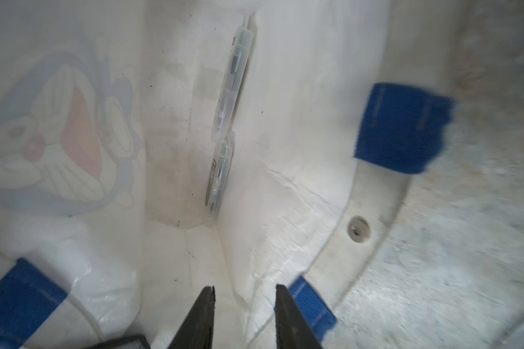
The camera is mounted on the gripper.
[INFO] fingertip approach offset of the blue strap at [14, 309] (cm): 1.4
[INFO] left/right shift for the blue strap at [14, 309] (cm): 14.4 to the left
